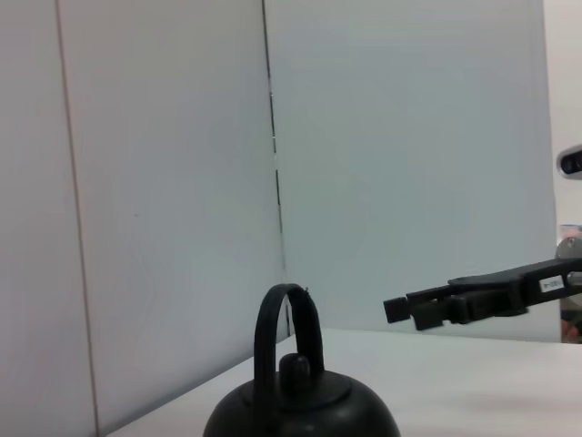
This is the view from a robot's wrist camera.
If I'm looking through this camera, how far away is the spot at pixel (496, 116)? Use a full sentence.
Seen from the camera, the spot at pixel (496, 116) lies at a depth of 73.9cm.
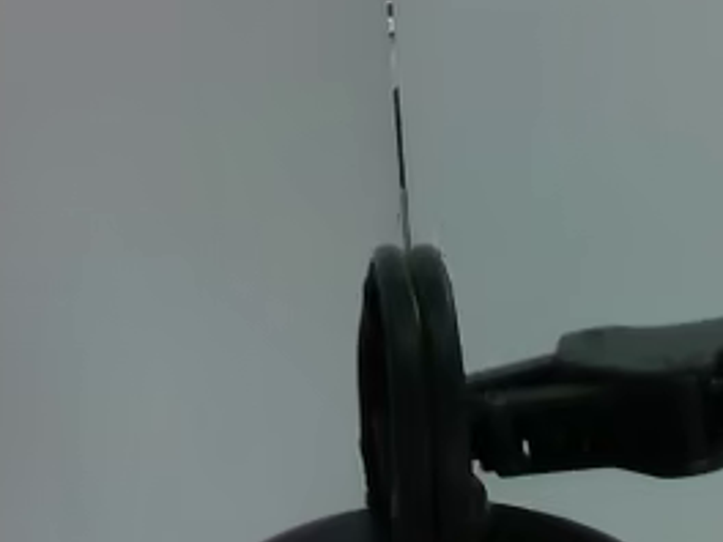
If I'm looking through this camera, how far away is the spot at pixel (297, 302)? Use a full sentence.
Seen from the camera, the spot at pixel (297, 302) lies at a depth of 79.4cm.
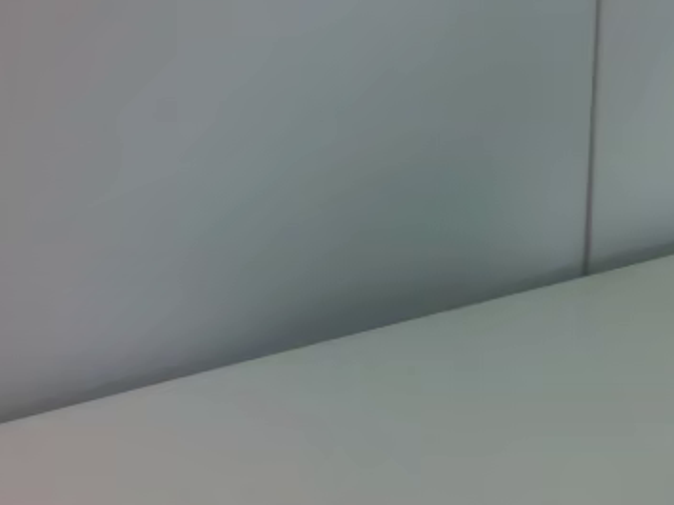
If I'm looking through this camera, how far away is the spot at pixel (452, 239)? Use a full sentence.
Seen from the camera, the spot at pixel (452, 239) lies at a depth of 53.3cm.
